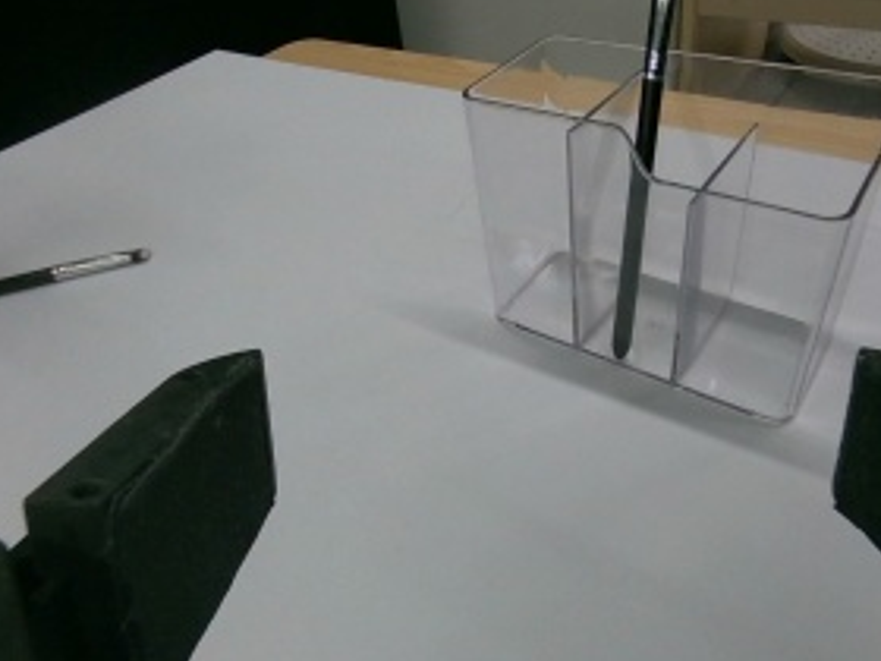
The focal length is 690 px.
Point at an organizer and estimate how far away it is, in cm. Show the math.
Location: (759, 180)
Edge pixels: (603, 356), (697, 56)
Apparent size = √((697 - 603)² + (356 - 56)²) = 314 px
Physical size ≈ 11.3 cm
Depth = focal length · physical size / apparent size = 690 · 11.3 / 314 = 24.8 cm
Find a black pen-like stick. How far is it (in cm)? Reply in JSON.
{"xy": [634, 240], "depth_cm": 22.3}
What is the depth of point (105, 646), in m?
0.063
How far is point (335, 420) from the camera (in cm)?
26.4
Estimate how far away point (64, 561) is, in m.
0.060
